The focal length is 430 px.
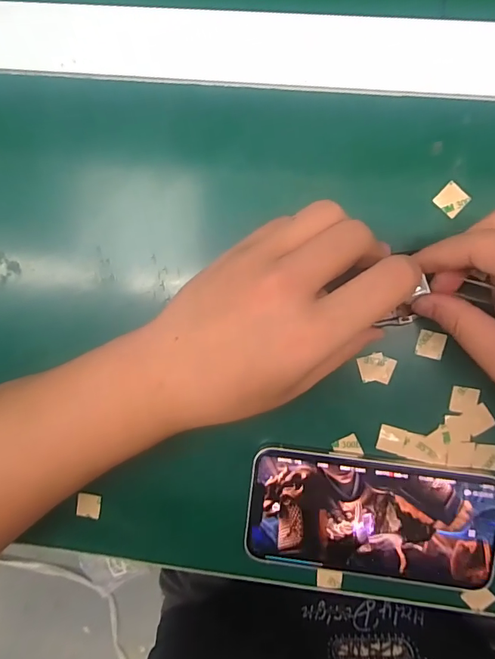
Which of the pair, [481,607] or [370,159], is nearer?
[481,607]

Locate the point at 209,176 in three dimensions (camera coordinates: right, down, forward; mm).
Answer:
(-90, -360, 1001)

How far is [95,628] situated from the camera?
1.130m

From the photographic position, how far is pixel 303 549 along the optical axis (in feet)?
0.847

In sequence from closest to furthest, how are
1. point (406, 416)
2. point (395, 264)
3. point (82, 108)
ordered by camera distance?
point (395, 264)
point (406, 416)
point (82, 108)

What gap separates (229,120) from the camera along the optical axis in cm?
95.9

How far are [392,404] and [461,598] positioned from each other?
12.8cm

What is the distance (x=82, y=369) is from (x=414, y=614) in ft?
0.925

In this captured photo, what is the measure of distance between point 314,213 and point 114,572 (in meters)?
1.181

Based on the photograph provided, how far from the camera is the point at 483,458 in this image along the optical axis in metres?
0.252

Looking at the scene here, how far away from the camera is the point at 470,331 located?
209 millimetres

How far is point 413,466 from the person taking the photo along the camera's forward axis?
10.04 inches

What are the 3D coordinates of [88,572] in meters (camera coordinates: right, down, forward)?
(-0.412, 0.632, 1.109)

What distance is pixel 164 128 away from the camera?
905 mm

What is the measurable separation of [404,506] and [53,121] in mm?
834

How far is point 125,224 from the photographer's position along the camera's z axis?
933 millimetres

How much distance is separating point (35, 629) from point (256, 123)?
1364 millimetres

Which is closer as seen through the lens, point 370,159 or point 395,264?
point 395,264

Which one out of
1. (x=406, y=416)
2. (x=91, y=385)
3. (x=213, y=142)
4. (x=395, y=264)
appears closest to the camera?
(x=395, y=264)

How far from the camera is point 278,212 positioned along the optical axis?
107.7 centimetres

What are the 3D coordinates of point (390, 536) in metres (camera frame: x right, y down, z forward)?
(0.085, 0.123, 0.253)

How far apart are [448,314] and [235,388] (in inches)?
4.51
